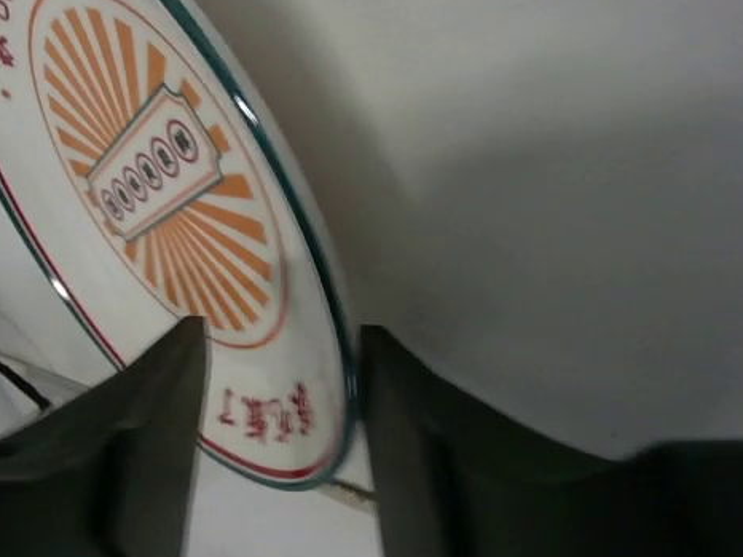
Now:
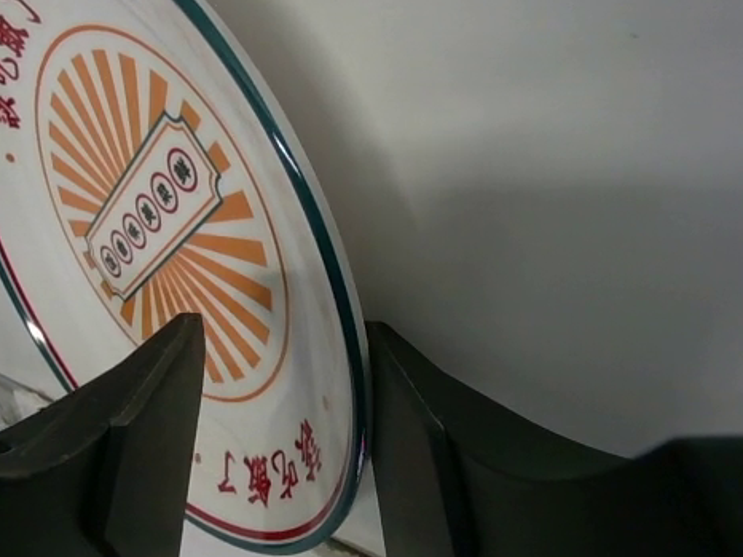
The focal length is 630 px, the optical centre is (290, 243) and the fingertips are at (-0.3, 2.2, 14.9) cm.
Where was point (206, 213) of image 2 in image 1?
[207, 185]
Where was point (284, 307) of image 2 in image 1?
[281, 281]
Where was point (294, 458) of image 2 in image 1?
[290, 410]
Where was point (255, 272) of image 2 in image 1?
[255, 246]
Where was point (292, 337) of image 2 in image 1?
[288, 309]
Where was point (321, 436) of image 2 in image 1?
[315, 400]
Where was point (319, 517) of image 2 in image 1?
[315, 466]
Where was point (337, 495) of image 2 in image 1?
[330, 452]
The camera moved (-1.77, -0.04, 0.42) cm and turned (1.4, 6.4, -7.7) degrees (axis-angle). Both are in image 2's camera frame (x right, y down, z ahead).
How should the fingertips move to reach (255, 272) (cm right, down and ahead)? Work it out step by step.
Match in image 1: (255, 246)
Lens distortion: small
With the camera's turn undone = (255, 246) rotated by (-1.4, -6.4, 7.7) degrees = (183, 252)
Parallax in x = 183 - 255 = -72 px
Pixels from centre = 183 - 290 = -107 px
Depth = (focal length * move right - pixels from centre * move ahead) / parallax = (630 * (-1.77) - (-107) * 0.42) / (-72) = (-1115.1 - (-44.94)) / (-72) = -1070.16 / (-72) = 14.9 cm
Right of the camera = (x - centre x) * depth / focal length = (255 - 290) * 14.9 / 630 = -0.8 cm
Down from the camera = (y - centre y) * depth / focal length = (272 - 243) * 14.9 / 630 = 0.7 cm
Offset = (right, down, depth) - fingertips = (-0.8, 0.7, 14.9) - (-0.3, 2.2, 14.9) = (-0.5, -1.5, 0.0) cm
Between the fingers? maybe
